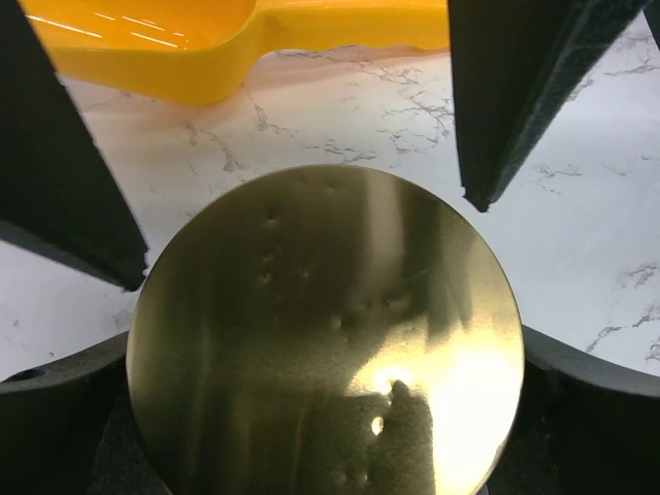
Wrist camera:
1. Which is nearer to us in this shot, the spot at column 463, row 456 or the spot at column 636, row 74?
The spot at column 463, row 456 is nearer.
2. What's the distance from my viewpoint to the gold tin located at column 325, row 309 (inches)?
About 3.2 in.
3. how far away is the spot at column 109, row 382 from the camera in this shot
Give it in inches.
Roughly 3.0 in from the viewpoint.
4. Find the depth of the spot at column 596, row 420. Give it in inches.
Roughly 2.4 in.
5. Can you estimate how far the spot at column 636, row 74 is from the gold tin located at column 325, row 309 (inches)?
It comes to 8.7 in.
